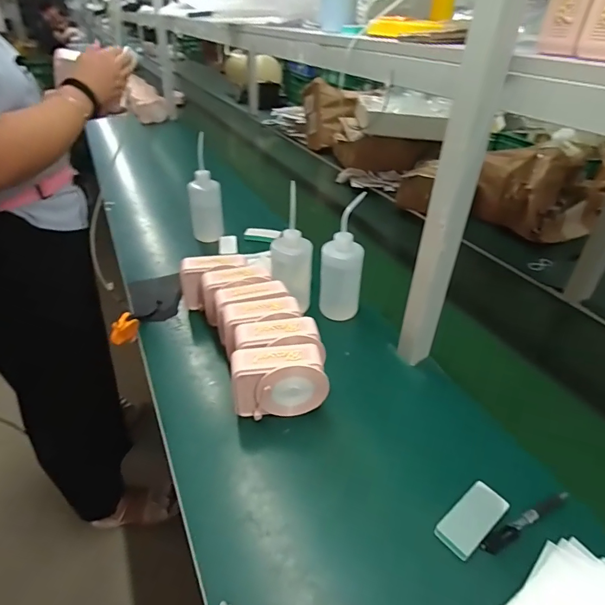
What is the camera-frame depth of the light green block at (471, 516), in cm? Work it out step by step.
Edge pixels: (495, 491), (447, 547)
Physical span across the line of sight ≈ 8.7 cm
Span in pixels = √((495 − 447)² + (547 − 491)²) = 74 px
Focal length ≈ 410 px
Depth = focal length × physical span / span in pixels = 410 × 8.7 / 74 = 48.2 cm
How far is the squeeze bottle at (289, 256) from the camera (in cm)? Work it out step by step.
Edge pixels: (291, 180), (291, 296)
Physical span across the line of sight ≈ 21.5 cm
Span in pixels = 296 − 180 = 116 px
Depth = focal length × physical span / span in pixels = 410 × 21.5 / 116 = 76.0 cm
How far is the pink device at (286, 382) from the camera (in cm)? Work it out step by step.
Edge pixels: (231, 381), (329, 382)
Physical span across the line of sight ≈ 14.2 cm
Span in pixels = √((329 − 231)² + (382 − 381)²) = 98 px
Depth = focal length × physical span / span in pixels = 410 × 14.2 / 98 = 59.4 cm
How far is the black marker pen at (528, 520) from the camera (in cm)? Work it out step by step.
Edge pixels: (483, 550), (564, 491)
Physical span across the line of sight ≈ 12.0 cm
Span in pixels = √((564 − 483)² + (550 − 491)²) = 100 px
Depth = focal length × physical span / span in pixels = 410 × 12.0 / 100 = 49.2 cm
